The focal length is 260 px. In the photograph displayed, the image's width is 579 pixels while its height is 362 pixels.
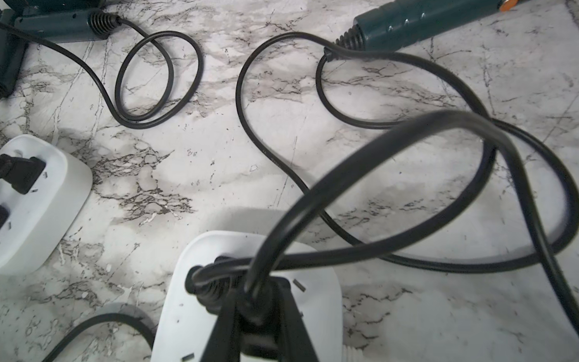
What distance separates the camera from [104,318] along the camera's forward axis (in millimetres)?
175

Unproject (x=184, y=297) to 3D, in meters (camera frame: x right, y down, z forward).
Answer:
(-0.062, 0.062, 0.151)

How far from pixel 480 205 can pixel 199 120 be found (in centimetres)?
21.5

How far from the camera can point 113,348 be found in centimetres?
17.4

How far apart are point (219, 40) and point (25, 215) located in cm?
22.3

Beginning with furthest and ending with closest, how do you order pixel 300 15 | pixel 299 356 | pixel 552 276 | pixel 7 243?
pixel 300 15 → pixel 7 243 → pixel 552 276 → pixel 299 356

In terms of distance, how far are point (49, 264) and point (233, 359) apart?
0.23 metres

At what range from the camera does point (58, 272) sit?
19.7 centimetres

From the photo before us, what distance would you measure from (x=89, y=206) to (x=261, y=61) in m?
0.20

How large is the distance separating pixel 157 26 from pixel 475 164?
13.31 inches

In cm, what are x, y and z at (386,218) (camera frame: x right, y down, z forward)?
(6.1, 2.2, 17.8)

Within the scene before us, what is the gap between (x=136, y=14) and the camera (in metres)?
0.30

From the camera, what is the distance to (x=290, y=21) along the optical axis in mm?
253

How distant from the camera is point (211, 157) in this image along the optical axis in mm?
213

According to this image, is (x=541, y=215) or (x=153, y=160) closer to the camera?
(x=541, y=215)

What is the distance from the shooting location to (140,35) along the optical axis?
0.28 meters

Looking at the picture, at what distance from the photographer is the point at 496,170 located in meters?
0.18

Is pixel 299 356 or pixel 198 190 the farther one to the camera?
pixel 198 190

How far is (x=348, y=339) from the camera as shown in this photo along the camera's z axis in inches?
6.19

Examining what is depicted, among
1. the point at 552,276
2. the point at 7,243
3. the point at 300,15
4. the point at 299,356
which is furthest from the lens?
the point at 300,15

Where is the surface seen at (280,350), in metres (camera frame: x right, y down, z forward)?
(-0.003, 0.047, 0.083)

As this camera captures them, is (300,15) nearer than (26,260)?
No

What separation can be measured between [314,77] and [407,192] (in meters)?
0.12
